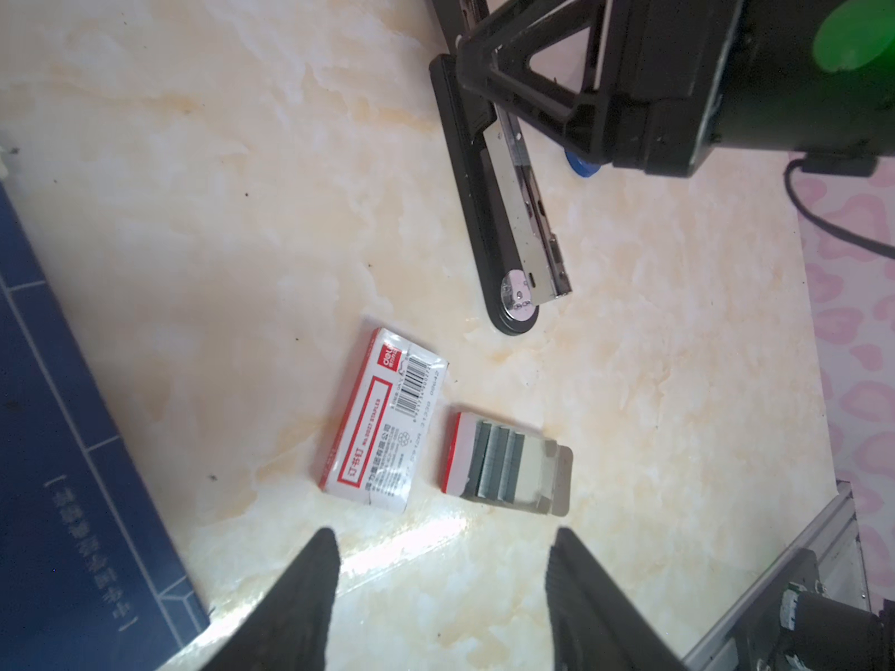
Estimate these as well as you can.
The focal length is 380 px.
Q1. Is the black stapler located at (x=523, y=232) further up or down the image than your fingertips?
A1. up

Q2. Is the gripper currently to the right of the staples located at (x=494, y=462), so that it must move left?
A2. no

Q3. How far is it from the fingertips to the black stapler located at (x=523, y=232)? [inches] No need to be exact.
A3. 6 inches

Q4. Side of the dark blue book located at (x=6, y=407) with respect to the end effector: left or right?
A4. left

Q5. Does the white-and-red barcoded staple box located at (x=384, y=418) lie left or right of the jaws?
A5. left

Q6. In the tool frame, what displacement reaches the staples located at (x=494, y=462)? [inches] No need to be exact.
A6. right: 1 inch / down: 2 inches / forward: 3 inches

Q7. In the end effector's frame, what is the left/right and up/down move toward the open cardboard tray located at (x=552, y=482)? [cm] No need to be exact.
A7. right: 7 centimeters / down: 8 centimeters

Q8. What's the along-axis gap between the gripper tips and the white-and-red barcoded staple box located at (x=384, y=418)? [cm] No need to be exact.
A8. 7 centimeters

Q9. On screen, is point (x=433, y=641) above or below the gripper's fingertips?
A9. below

